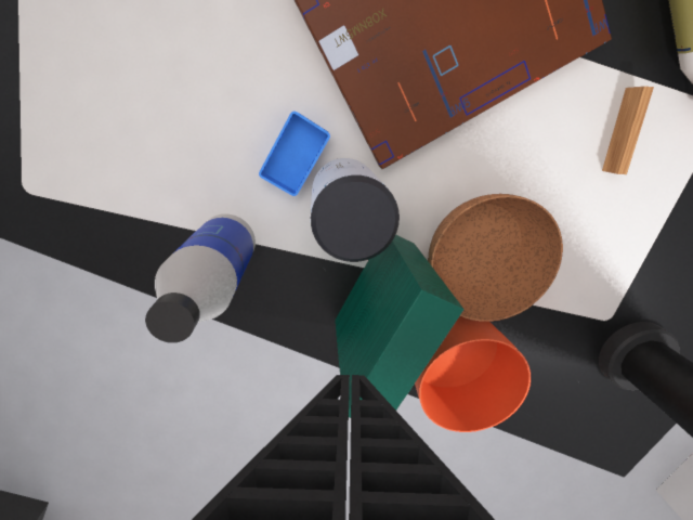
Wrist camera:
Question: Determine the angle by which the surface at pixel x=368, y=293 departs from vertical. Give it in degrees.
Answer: 0°

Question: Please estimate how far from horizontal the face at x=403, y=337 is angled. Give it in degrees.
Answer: 0°

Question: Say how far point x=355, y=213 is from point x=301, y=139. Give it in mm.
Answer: 135 mm

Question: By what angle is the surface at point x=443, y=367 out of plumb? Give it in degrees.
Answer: 90°

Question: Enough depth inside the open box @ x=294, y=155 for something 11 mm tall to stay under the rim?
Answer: Yes

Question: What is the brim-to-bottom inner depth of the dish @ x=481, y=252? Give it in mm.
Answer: 47 mm

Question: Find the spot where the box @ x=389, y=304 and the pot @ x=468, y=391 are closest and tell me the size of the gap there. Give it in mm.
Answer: 52 mm

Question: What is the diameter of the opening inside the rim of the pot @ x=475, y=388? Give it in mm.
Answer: 115 mm

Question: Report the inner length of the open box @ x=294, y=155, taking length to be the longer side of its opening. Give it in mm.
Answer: 64 mm

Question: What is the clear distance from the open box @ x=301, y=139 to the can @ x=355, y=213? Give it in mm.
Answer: 7 mm

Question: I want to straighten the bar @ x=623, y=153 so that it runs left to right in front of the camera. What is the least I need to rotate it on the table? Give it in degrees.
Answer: 87°

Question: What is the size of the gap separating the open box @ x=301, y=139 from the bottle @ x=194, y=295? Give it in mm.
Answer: 51 mm

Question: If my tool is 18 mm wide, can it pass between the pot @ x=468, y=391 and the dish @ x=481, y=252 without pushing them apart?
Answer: No

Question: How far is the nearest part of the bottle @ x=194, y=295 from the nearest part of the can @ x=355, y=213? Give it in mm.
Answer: 71 mm

